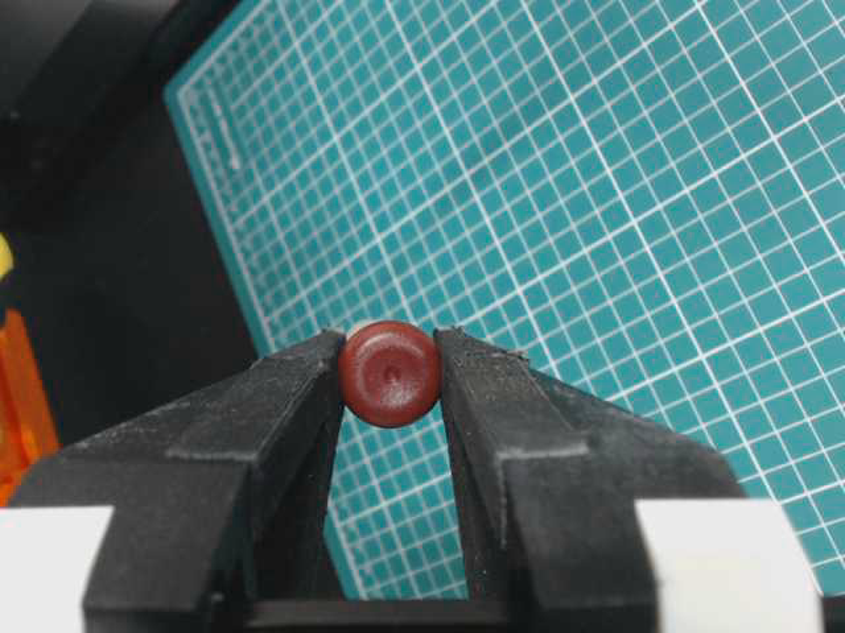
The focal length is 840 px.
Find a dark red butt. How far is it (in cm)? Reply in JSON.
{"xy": [390, 373], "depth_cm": 14.5}
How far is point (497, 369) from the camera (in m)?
0.12
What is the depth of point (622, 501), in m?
0.07
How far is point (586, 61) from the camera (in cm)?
29.6
